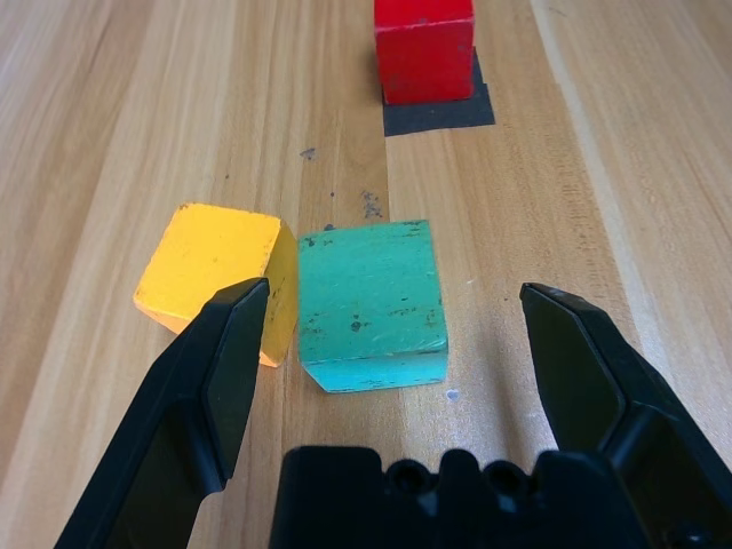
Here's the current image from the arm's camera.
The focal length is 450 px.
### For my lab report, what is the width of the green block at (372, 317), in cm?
4.0 cm

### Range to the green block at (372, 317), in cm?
12.6 cm

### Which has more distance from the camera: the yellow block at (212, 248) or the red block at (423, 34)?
the red block

